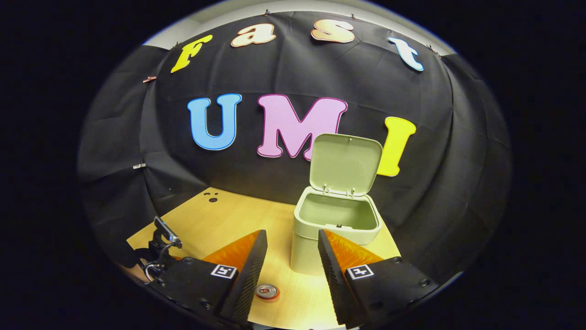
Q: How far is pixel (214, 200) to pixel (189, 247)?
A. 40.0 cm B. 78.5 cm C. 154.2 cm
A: A. 40.0 cm
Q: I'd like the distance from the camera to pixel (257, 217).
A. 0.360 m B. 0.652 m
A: B. 0.652 m
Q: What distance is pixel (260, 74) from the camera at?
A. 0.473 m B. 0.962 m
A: A. 0.473 m
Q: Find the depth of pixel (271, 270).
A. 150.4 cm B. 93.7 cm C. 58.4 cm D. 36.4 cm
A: D. 36.4 cm
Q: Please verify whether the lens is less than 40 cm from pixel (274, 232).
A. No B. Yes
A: A. No
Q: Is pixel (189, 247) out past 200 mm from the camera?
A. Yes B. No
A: A. Yes
